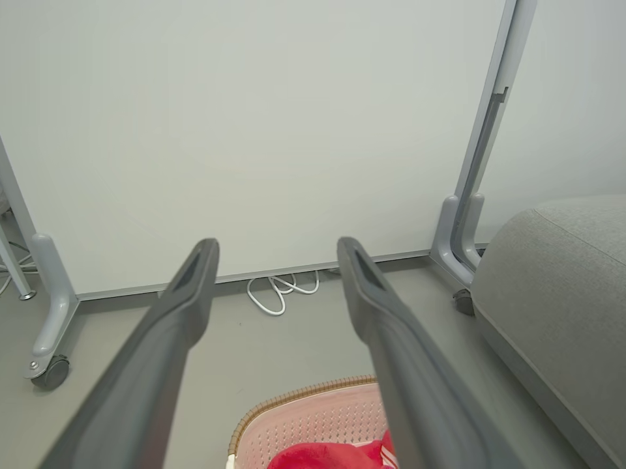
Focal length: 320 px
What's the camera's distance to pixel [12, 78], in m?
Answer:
~0.456 m.
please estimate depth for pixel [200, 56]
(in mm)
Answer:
~524 mm.
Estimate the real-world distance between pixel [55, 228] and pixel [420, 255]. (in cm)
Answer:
~88.7 cm.
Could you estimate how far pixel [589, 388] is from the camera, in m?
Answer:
~0.452 m.
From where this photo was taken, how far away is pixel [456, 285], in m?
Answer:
~0.912 m.
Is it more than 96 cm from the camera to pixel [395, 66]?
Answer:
No.
